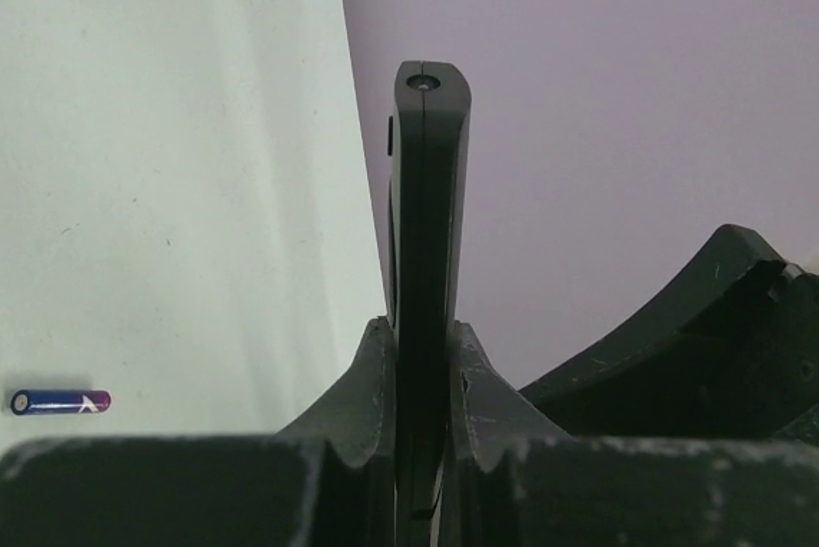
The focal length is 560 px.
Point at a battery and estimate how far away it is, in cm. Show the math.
Position in the image: (25, 401)
Edge pixels: (10, 402), (109, 402)
Span in the image = 109 − 10 = 99 px
True span ≈ 4.1 cm
Distance from the camera = focal length × true span / span in the image = 560 × 4.1 / 99 = 23.2 cm
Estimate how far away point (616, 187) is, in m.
0.69
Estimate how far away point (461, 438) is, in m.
0.08
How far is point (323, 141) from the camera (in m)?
0.56
